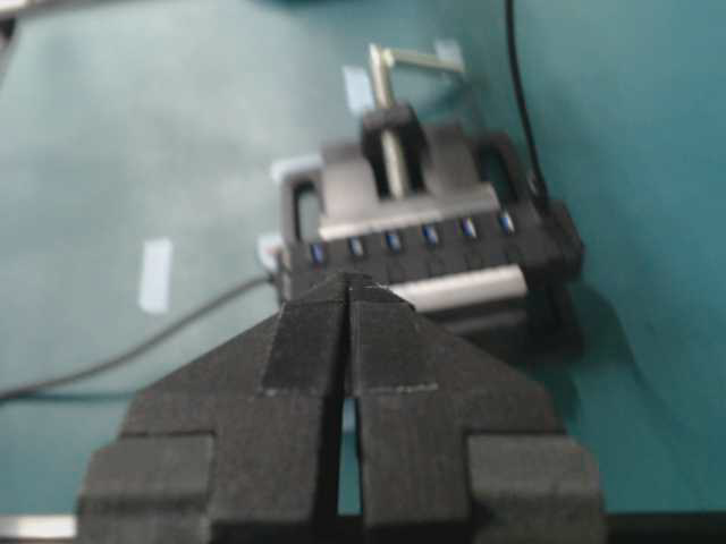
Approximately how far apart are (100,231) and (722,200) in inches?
16.33

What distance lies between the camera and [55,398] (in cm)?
43.8

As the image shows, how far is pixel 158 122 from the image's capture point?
59.0 cm

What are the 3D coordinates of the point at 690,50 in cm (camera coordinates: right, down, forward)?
(25.0, -17.5, 55.5)

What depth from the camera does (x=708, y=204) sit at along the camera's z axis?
0.460 metres

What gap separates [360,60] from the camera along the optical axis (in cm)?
60.4

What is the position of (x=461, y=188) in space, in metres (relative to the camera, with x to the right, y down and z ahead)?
(0.063, -0.058, 0.457)

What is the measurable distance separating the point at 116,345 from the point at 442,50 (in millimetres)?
345

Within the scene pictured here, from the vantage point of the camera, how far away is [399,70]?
58.9cm

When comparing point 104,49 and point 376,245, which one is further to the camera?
point 104,49

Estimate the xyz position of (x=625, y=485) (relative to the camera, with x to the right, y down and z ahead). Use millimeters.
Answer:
(130, 99, 358)

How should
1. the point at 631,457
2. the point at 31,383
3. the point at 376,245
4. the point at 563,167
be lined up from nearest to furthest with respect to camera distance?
1. the point at 631,457
2. the point at 376,245
3. the point at 31,383
4. the point at 563,167

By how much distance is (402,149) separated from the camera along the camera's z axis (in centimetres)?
47.3

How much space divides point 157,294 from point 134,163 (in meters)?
0.136

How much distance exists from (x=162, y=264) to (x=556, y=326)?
0.845 feet

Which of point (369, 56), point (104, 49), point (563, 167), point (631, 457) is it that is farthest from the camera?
point (104, 49)

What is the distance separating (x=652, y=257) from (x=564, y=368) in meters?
0.096

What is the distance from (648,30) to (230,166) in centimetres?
34.3

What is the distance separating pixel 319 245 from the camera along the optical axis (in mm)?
408

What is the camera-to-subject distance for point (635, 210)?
18.32 inches

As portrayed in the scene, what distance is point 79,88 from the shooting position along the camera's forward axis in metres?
0.634

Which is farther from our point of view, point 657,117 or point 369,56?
point 369,56

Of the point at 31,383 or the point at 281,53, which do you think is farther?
the point at 281,53
